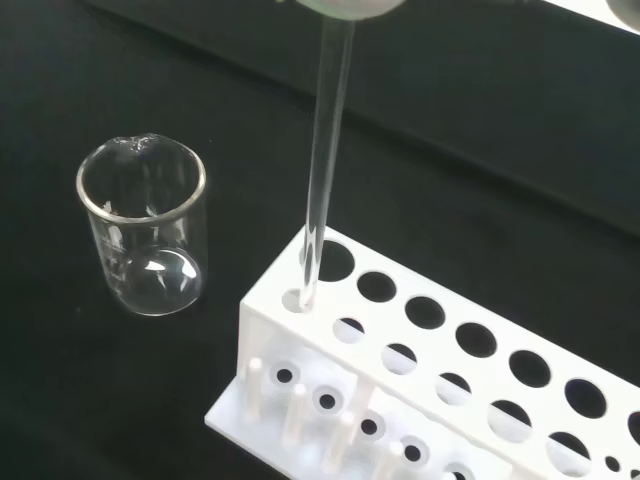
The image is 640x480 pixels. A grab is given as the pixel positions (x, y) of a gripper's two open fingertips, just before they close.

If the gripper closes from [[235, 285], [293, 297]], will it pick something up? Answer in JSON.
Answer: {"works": false, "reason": "finger_hits_object"}

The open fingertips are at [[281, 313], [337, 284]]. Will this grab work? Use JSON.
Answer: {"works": true}

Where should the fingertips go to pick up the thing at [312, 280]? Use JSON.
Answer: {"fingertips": [[278, 289], [335, 302]]}

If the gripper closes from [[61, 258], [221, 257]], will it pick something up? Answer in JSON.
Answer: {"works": false, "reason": "slips"}

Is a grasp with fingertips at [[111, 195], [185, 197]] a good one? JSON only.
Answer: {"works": false, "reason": "too_narrow"}

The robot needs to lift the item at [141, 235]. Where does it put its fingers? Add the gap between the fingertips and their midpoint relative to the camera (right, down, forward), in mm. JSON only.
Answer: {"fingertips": [[64, 219], [223, 200]], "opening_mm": 90, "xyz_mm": [-104, -19, 361]}

